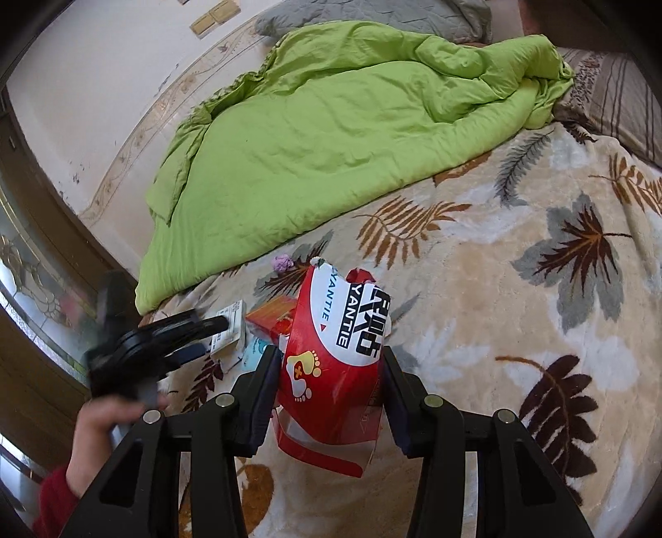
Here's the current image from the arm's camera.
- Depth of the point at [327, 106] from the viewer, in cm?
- ~43.1cm.
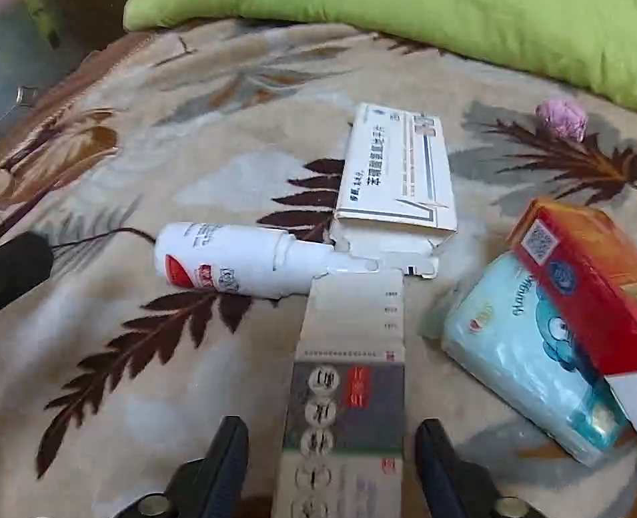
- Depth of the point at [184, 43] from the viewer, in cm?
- ~43.4cm.
